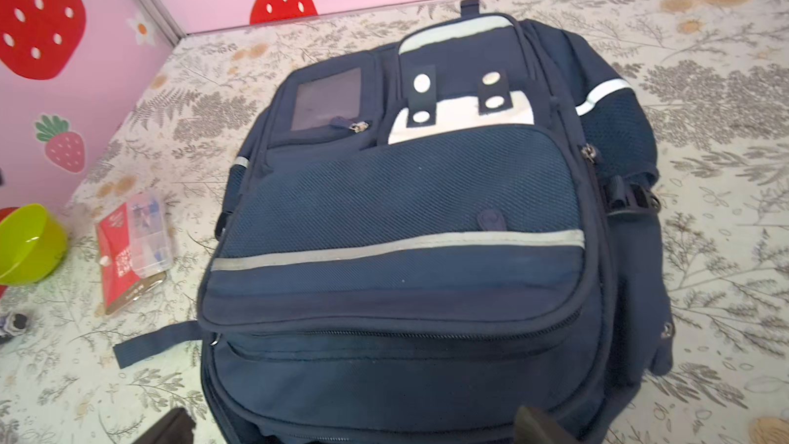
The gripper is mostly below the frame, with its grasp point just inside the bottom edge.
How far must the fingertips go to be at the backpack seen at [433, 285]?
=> 9.2 cm
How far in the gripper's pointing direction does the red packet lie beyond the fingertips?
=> 27.9 cm
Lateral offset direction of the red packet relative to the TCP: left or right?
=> Left
